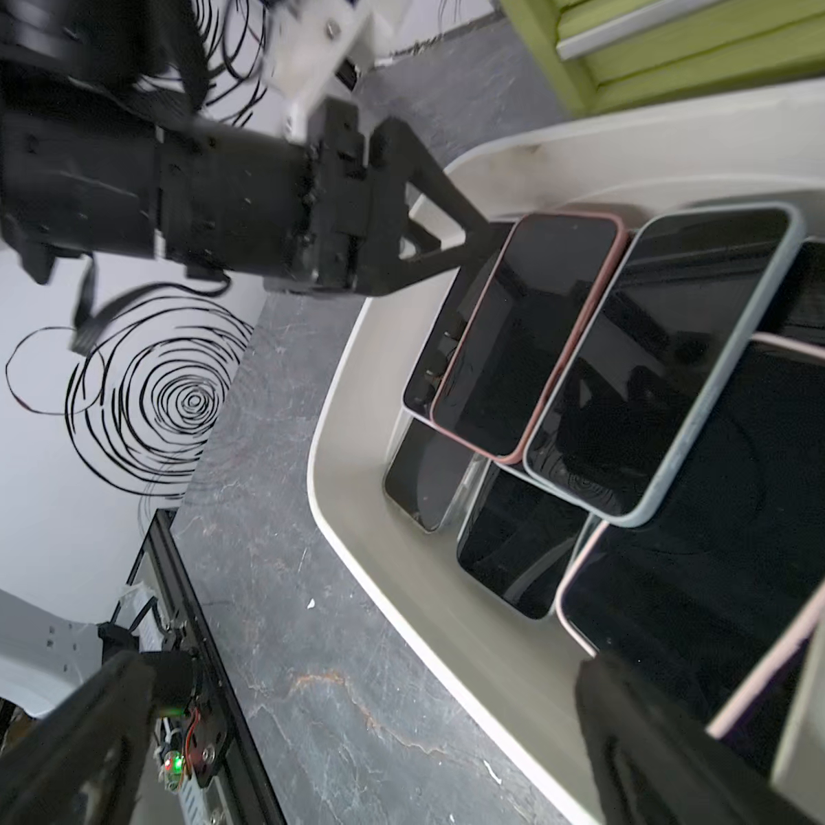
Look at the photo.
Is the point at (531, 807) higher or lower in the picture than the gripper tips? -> Lower.
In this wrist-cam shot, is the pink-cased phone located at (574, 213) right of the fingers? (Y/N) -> Y.
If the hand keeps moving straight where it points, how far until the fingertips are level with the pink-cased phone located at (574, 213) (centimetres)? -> About 26.3 cm.
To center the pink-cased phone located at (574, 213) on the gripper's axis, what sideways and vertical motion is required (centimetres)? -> Right 13.3 cm and up 6.2 cm.
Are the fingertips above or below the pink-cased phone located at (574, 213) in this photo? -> Below.
